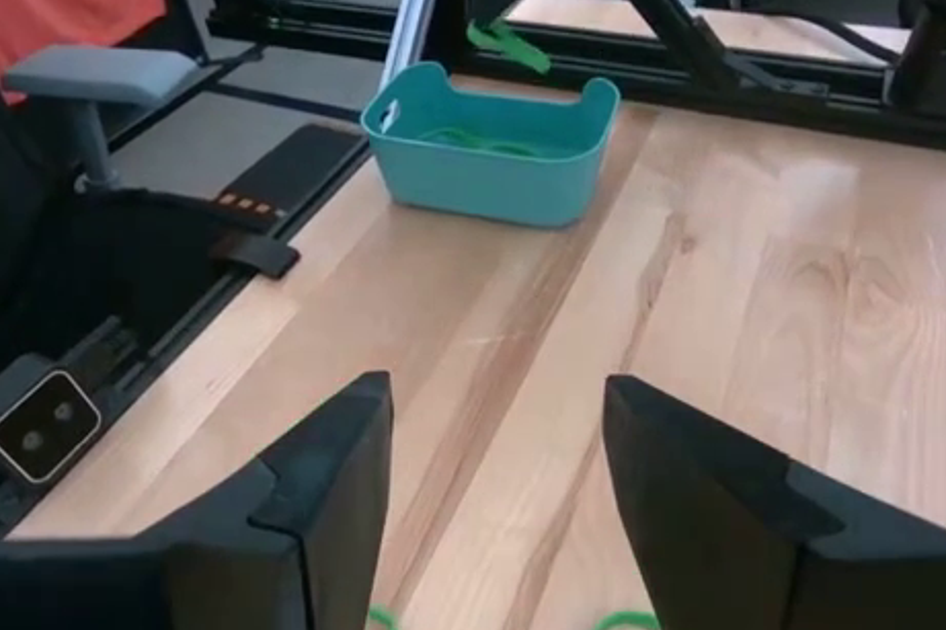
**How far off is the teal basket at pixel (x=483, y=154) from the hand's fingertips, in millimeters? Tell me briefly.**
My estimate: 293 mm.

